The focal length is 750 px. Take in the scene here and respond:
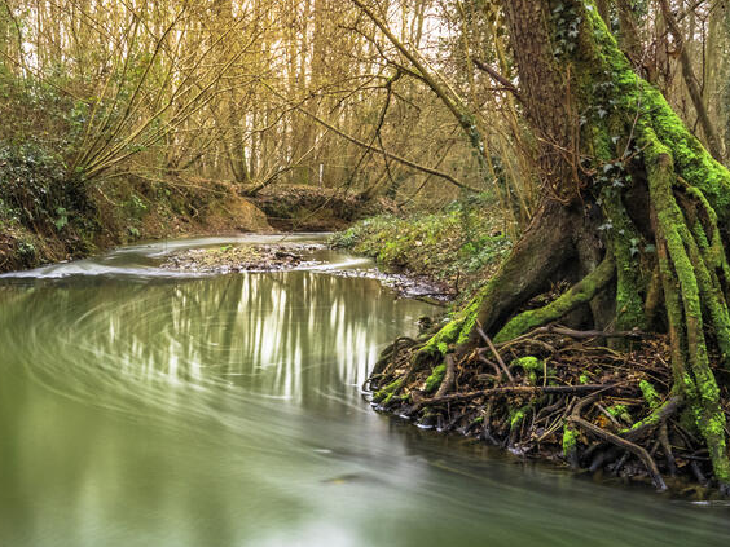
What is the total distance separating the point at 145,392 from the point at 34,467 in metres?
2.01

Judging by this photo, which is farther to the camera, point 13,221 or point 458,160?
point 458,160

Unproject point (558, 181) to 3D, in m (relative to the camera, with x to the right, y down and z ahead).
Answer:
(1.39, -0.68, 5.98)

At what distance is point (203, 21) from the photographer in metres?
15.0

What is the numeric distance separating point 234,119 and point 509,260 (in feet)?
54.4

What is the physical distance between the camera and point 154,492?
14.6ft

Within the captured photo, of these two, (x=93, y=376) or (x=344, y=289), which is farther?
(x=344, y=289)

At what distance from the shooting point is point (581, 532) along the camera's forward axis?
417 cm

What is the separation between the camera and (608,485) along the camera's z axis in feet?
15.4

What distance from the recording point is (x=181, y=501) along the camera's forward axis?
4363 millimetres

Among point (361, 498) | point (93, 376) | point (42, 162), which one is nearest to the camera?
point (361, 498)

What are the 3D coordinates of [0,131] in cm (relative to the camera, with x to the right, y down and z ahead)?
(-824, -325, 1587)

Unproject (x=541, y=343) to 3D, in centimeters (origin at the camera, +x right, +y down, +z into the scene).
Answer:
(119, 49, 561)

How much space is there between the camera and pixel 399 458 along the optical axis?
514 cm

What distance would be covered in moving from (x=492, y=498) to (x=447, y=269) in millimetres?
8980

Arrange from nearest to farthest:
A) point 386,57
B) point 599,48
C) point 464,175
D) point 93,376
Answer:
point 599,48
point 93,376
point 386,57
point 464,175

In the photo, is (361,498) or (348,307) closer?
(361,498)

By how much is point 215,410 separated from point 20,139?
1294 cm

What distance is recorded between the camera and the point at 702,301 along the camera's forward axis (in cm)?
512

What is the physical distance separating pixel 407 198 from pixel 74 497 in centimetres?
2426

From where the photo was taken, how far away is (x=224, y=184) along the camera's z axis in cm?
2699

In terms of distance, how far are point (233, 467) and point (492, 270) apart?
6.30 m

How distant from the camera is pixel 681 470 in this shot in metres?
4.77
